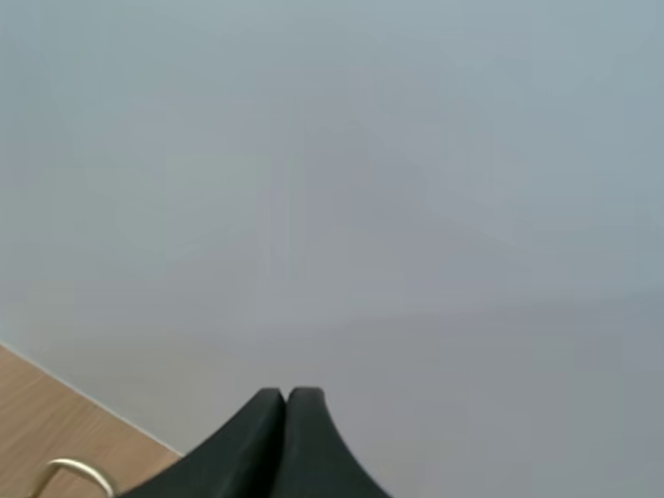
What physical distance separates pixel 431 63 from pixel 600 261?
115 millimetres

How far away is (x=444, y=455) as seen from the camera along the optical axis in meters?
0.330

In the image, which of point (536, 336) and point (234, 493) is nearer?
point (234, 493)

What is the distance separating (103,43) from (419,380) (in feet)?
0.845

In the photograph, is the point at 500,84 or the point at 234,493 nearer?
the point at 234,493

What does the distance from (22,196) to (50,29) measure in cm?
13.2

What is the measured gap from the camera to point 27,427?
43.4 centimetres

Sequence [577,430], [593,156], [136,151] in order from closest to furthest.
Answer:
[593,156], [577,430], [136,151]

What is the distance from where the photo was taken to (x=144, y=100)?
314 mm

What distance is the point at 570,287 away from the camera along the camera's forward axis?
252 mm

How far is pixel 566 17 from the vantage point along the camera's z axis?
0.684 feet

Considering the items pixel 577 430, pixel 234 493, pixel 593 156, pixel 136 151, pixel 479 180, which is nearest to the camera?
pixel 234 493

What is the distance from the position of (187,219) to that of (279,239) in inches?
2.50

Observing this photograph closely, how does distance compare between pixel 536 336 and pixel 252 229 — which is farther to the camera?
pixel 252 229

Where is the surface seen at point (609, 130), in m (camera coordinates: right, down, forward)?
(0.111, -0.048, 0.218)

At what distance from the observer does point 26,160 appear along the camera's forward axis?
38.1 cm

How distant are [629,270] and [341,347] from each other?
0.532 feet

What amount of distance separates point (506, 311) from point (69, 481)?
1.117 ft

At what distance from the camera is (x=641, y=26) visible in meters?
0.199

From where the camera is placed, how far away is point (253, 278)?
1.103ft

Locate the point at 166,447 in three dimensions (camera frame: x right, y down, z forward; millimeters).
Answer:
(-136, 163, 454)

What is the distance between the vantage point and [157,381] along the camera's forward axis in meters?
0.424

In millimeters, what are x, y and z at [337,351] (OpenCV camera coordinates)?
(4, 62, 331)
